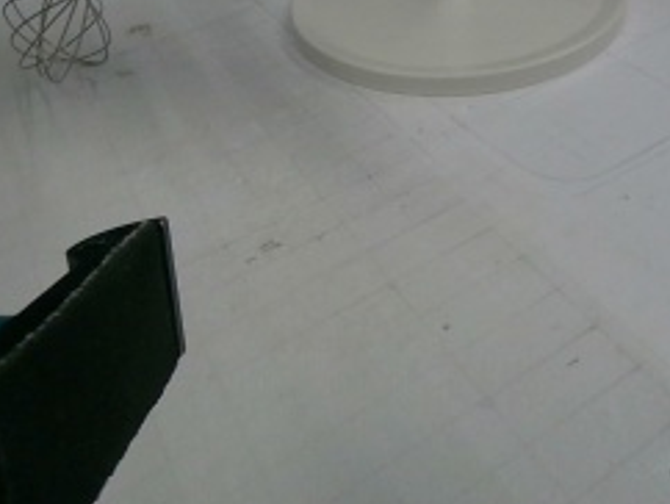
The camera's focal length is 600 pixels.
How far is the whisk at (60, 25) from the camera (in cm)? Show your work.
True span ≈ 6.4 cm
Edges: (13, 39), (104, 14)
Apparent span = √((104 − 13)² + (39 − 14)²) = 94 px
Depth = focal length × true span / apparent span = 600 × 6.4 / 94 = 40.9 cm
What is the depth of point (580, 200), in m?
0.250
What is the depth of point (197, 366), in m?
0.211
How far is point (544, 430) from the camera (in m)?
0.182
